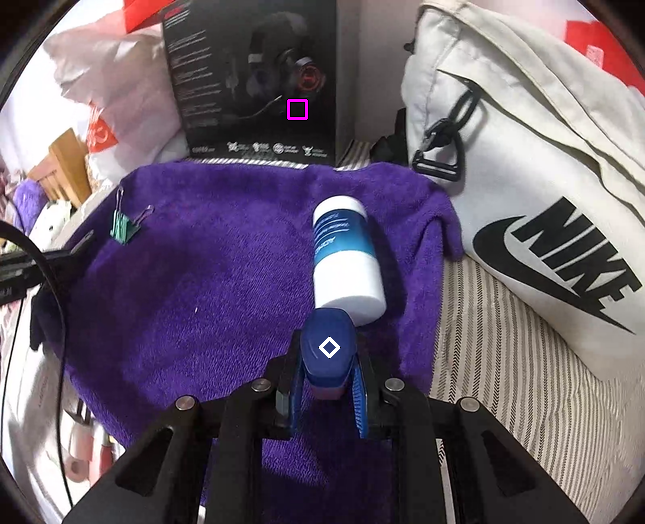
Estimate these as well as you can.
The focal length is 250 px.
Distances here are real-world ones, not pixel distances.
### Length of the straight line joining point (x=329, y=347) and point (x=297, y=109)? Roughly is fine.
219mm.

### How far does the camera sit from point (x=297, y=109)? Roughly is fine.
203mm.

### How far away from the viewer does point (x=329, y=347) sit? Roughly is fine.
97mm.

